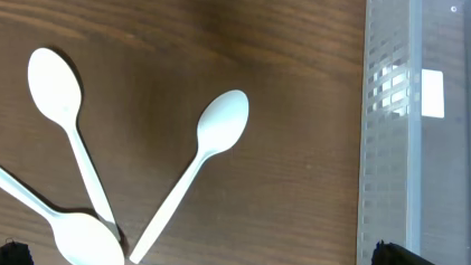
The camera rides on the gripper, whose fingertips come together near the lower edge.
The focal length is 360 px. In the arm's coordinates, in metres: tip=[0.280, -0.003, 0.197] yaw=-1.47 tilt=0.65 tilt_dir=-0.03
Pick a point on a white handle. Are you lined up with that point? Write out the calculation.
White handle: pixel (167, 208)
Spot straight below the gripper: (169, 222)
Gap right in the picture: about -0.002 m
Gap up in the picture: about 0.011 m
Picture right, in the arm's axes = (cos(yaw), sin(yaw)) = (cos(-1.47), sin(-1.47)) = (0.101, -0.995)
Picture up, in the arm's axes = (-sin(yaw), cos(yaw)) = (0.995, 0.101)
Move = gap right * picture right + gap up * picture up = -0.002 * (0.101, -0.995) + 0.011 * (0.995, 0.101) = (0.011, 0.003) m
Goal = tip + move = (0.280, -0.003) + (0.011, 0.003) = (0.291, 0.000) m
Distance to move = sqrt(0.011^2 + 0.003^2) = 0.011 m
Lined up (within 0.02 m)? 0.011 < 0.02, so yes
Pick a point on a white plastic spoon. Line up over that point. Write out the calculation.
White plastic spoon: pixel (224, 117)
Spot straight below the gripper: (169, 222)
Gap right in the picture: about 0.044 m
Gap up in the picture: about 0.089 m
Picture right, in the arm's axes = (cos(yaw), sin(yaw)) = (cos(-1.47), sin(-1.47)) = (0.101, -0.995)
Picture up, in the arm's axes = (-sin(yaw), cos(yaw)) = (0.995, 0.101)
Move = gap right * picture right + gap up * picture up = 0.044 * (0.101, -0.995) + 0.089 * (0.995, 0.101) = (0.093, -0.035) m
Goal = tip + move = (0.280, -0.003) + (0.093, -0.035) = (0.373, -0.038) m
Distance to move = sqrt(0.093^2 + (-0.035)^2) = 0.099 m
Lined up to begin with (within 0.02 m)? 0.099 >= 0.02, so no
